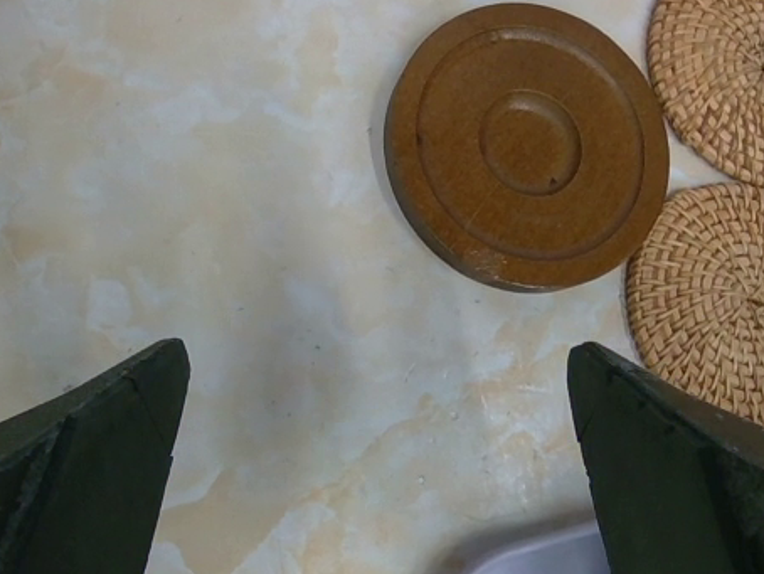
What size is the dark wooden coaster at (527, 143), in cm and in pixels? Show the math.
Real size ≈ 10.9 cm
Edges: (526, 5), (526, 290)
Size in the image = 290 - 5 = 285 px
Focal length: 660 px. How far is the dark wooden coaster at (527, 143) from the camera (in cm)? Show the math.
Distance from the camera = focal length × real size / size in the image = 660 × 10.9 / 285 = 25.2 cm
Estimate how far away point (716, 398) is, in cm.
24.3
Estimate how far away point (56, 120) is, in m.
0.218
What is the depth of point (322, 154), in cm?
23.4
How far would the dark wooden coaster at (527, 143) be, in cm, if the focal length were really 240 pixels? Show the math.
Distance from the camera = focal length × real size / size in the image = 240 × 10.9 / 285 = 9.2 cm
